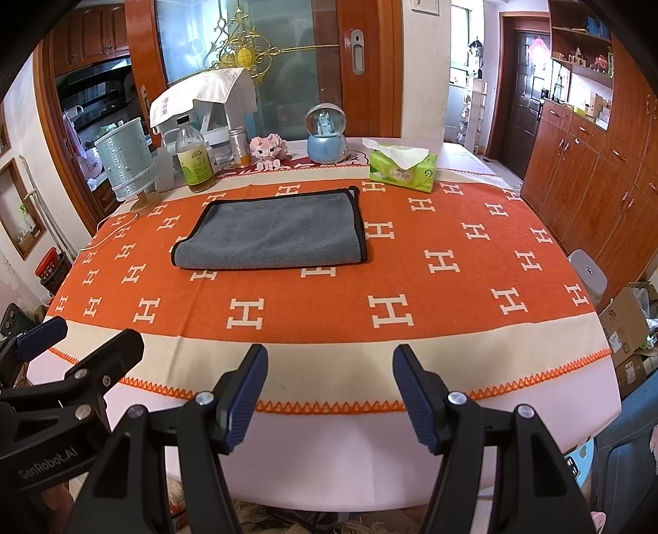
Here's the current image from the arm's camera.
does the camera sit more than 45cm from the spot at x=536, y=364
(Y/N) N
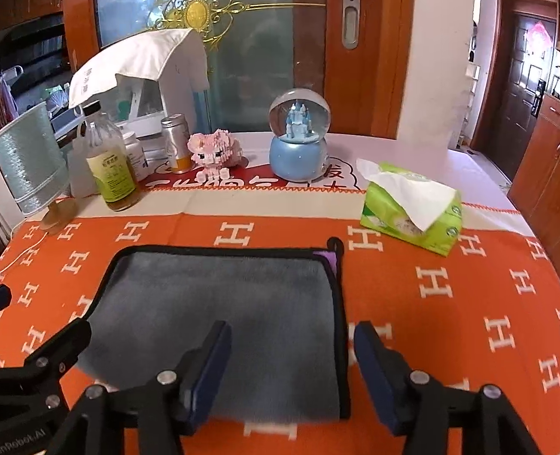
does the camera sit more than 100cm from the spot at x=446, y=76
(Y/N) N
